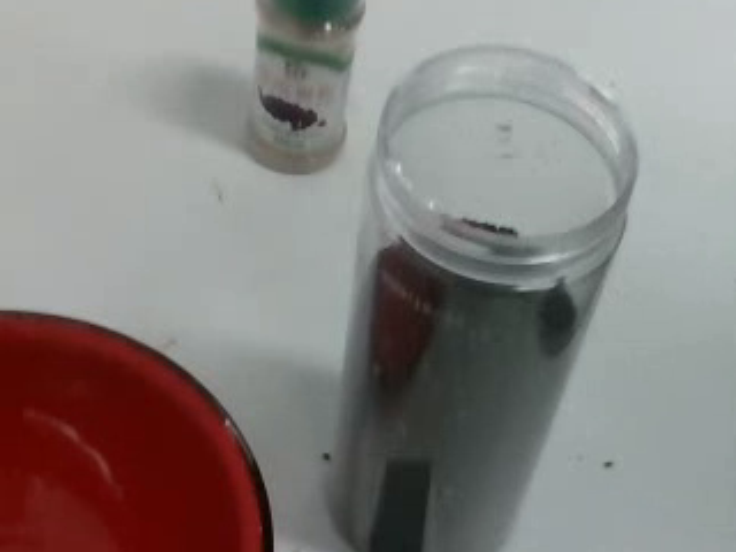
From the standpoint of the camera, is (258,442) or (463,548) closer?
(463,548)

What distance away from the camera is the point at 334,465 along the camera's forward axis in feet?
1.483

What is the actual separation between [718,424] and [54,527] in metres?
0.228

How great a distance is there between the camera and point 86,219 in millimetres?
520

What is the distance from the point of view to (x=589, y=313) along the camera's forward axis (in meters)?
0.353

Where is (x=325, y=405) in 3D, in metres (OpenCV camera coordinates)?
(-0.015, 0.045, 0.481)

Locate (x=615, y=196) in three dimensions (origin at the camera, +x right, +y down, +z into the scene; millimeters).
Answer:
(59, -19, 329)

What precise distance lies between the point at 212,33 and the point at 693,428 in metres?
0.254

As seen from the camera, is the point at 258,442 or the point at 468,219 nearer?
the point at 468,219

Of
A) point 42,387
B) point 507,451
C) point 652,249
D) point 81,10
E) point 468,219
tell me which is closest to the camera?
point 468,219

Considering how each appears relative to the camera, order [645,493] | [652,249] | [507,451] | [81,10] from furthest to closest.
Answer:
[81,10], [652,249], [645,493], [507,451]

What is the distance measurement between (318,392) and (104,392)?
0.087m

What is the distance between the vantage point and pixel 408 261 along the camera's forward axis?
0.330 metres

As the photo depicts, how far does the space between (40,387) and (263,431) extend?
8.0 centimetres

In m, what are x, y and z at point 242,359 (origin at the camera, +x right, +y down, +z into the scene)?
(-0.043, 0.029, 0.490)

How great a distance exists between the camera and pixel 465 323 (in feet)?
1.105

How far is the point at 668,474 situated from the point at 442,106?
0.197 metres

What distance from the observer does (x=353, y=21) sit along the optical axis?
490mm

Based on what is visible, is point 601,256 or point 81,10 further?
point 81,10

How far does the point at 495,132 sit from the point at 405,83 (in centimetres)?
2.5

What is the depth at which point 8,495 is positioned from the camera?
0.435m

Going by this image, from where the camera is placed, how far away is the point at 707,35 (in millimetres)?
611

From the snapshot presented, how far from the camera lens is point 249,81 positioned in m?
0.568
